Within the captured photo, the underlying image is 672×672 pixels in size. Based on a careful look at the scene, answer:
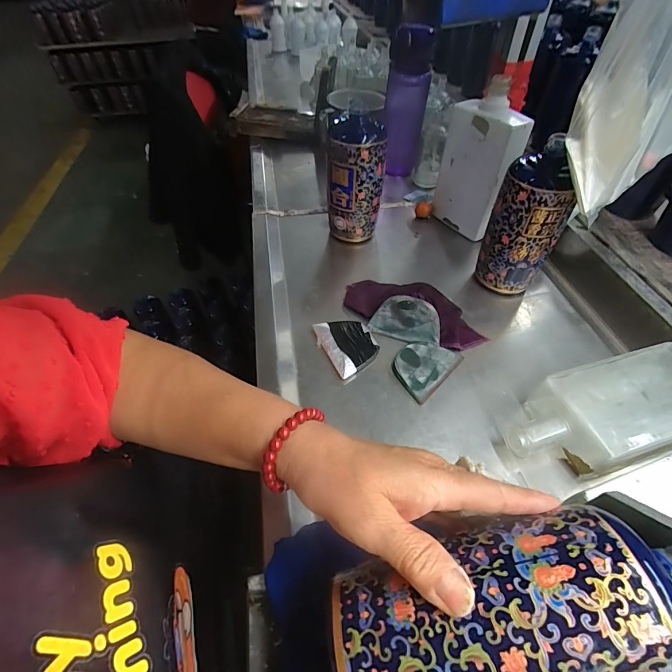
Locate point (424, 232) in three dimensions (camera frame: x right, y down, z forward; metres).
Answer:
(0.149, -0.175, 0.616)

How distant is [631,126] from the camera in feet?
1.08

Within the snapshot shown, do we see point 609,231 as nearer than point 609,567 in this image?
No

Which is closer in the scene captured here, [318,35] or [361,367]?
[361,367]

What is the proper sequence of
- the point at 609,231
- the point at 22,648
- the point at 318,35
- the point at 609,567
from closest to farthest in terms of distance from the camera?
the point at 22,648, the point at 609,567, the point at 609,231, the point at 318,35

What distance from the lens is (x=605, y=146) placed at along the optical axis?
343mm

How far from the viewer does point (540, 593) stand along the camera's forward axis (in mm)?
167

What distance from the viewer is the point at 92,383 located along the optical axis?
0.25m

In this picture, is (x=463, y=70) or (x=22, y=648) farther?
(x=463, y=70)

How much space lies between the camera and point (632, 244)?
53.9 centimetres

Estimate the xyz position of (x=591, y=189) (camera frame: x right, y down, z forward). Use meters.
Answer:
(0.253, -0.144, 0.361)

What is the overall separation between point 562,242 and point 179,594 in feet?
2.07

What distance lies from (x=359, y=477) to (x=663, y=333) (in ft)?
1.44

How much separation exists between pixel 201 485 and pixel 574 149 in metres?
0.51

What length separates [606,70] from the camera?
1.062 ft

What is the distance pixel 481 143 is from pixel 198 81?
103.9 cm

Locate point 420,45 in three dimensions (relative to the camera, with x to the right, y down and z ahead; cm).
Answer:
(13.7, -47.2, 59.4)

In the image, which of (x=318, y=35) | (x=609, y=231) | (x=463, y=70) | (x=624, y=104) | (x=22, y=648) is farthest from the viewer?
(x=318, y=35)

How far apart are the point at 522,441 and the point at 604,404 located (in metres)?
0.09

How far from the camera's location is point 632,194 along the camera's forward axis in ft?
1.82

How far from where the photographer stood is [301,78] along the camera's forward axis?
1133 millimetres

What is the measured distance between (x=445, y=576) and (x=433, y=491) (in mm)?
37

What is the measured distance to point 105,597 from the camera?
0.18m
